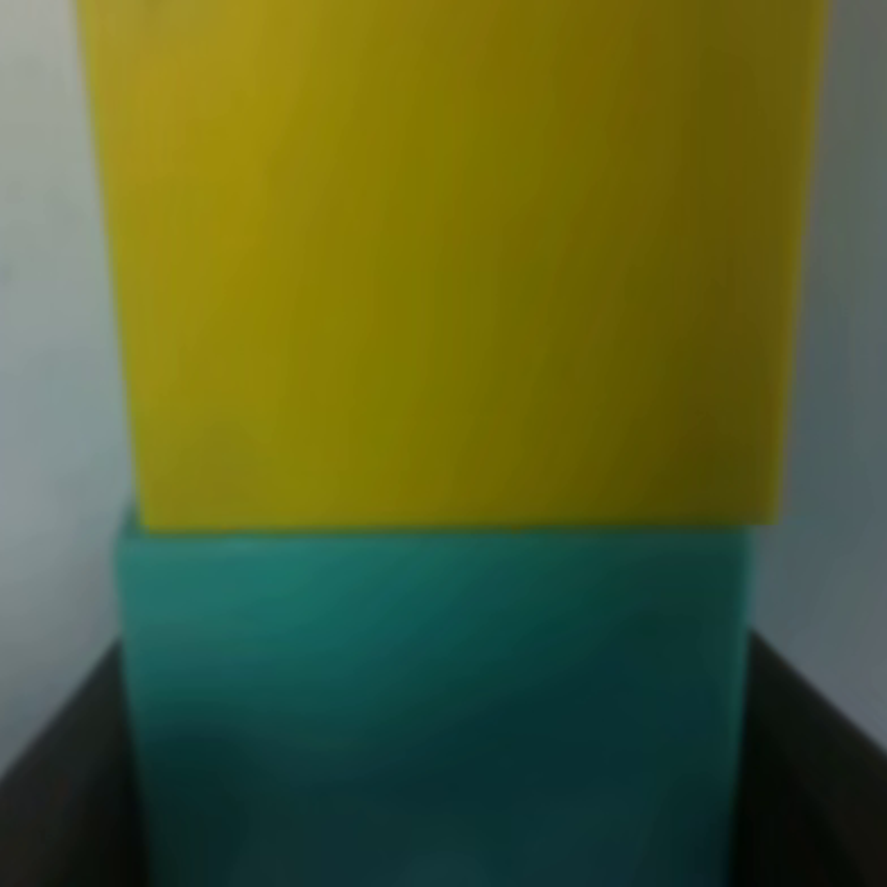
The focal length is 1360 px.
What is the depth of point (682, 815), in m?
0.098
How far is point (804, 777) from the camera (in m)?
0.090
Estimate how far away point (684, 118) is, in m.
0.081
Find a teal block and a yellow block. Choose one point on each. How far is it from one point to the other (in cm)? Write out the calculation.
Teal block: at (390, 707), depth ~ 9.6 cm
Yellow block: at (453, 107), depth ~ 8.1 cm
Offset in the image plane ~ 4.0 cm
Depth offset = 9.6 - 8.1 = 1.5 cm
Straight-line distance = sqrt(offset in the image plane**2 + depth offset**2) = sqrt(4.0**2 + 1.5**2) = 4.3 cm
